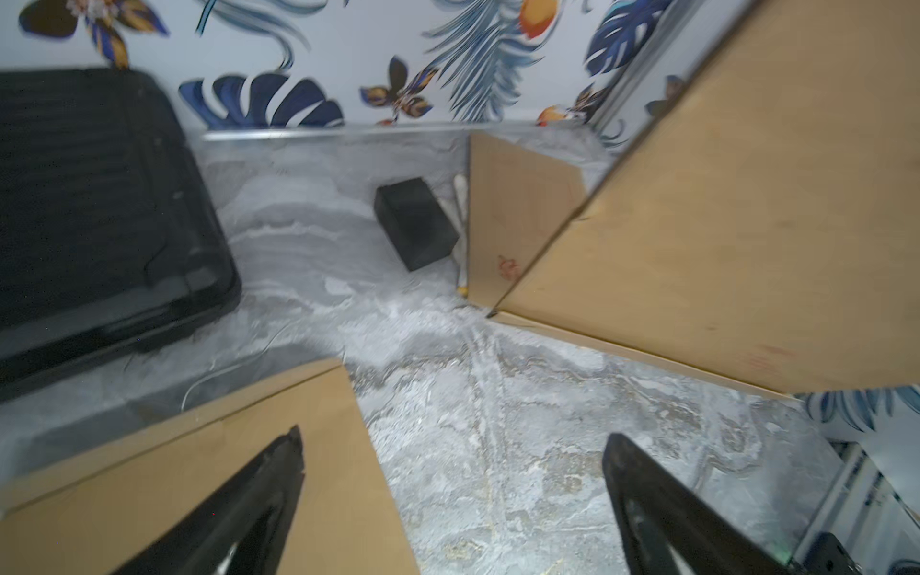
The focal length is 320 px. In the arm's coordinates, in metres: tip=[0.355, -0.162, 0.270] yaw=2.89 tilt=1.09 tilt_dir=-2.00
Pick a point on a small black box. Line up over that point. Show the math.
Small black box: at (417, 220)
Going straight down, the gripper lands at: (363, 489)
Error right in the picture: about 0.021 m
Error up in the picture: about 0.278 m
Picture right, in the arm's axes = (cos(yaw), sin(yaw)) = (cos(2.89), sin(2.89)) = (-0.969, 0.249)
Picture up, in the arm's axes = (-sin(yaw), cos(yaw)) = (-0.249, -0.969)
Move = error right * picture right + error up * picture up = 0.021 * (-0.969, 0.249) + 0.278 * (-0.249, -0.969) = (-0.090, -0.264) m
Target = tip + move = (0.355, -0.162) + (-0.090, -0.264) = (0.265, -0.426) m
Distance to move = sqrt((-0.090)^2 + (-0.264)^2) = 0.279 m
Lined up already (within 0.02 m)? 0.279 >= 0.02, so no
